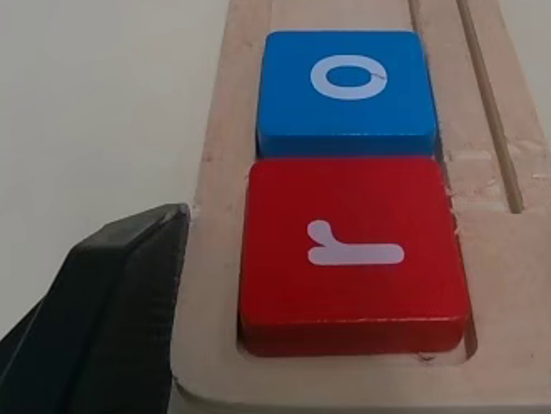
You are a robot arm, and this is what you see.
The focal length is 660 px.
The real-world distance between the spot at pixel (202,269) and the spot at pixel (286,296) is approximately 17 millimetres.
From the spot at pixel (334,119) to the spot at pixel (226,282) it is 34 millimetres.
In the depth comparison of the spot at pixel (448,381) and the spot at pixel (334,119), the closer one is the spot at pixel (448,381).
